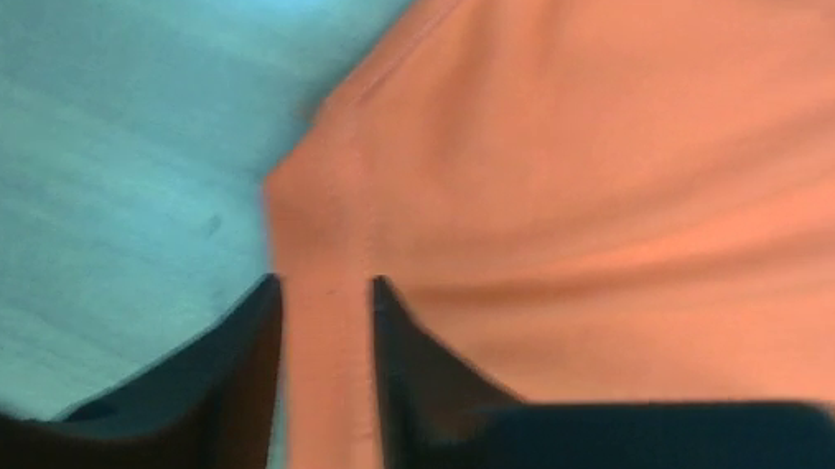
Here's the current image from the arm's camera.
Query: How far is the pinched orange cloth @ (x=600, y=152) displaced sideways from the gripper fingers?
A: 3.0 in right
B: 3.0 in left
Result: A
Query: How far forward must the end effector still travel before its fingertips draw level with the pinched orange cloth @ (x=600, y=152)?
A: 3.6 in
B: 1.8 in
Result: B
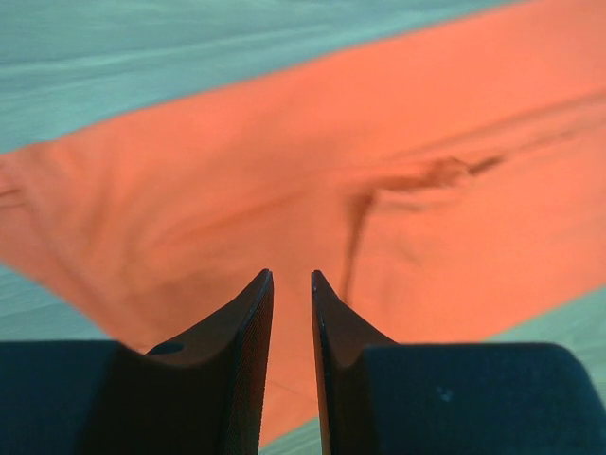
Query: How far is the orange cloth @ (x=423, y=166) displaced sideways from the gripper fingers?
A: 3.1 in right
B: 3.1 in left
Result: A
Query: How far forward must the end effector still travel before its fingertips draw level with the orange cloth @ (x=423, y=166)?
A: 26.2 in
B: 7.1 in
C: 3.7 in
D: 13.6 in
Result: C
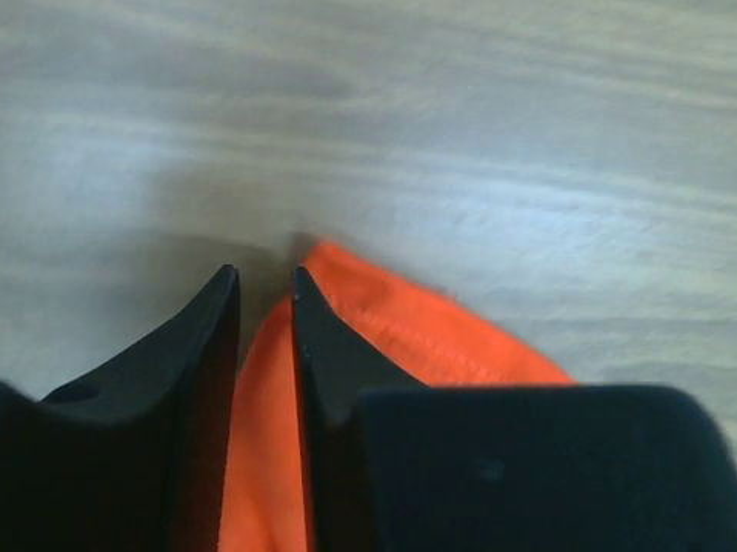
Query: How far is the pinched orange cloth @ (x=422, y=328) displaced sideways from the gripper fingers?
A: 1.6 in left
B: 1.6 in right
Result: B
